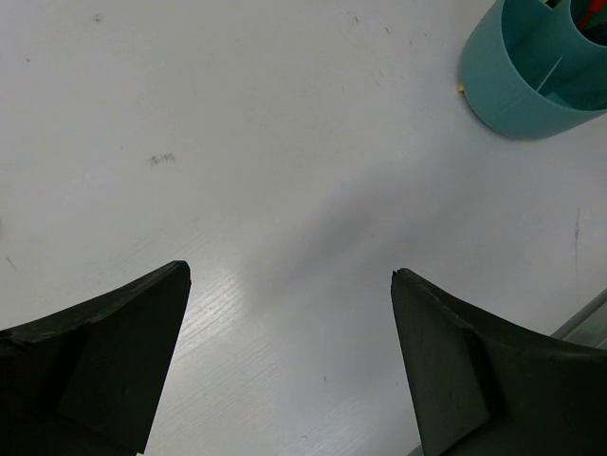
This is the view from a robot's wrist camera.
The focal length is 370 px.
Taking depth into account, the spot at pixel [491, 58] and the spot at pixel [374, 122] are 12.2 centimetres apart.
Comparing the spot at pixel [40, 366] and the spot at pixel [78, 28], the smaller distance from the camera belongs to the spot at pixel [40, 366].
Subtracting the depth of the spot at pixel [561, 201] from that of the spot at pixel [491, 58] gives -7.3 centimetres.
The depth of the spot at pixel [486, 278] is 39.1 centimetres.
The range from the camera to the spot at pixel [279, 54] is 40.0 centimetres.
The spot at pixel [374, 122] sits 39.9 centimetres from the camera.
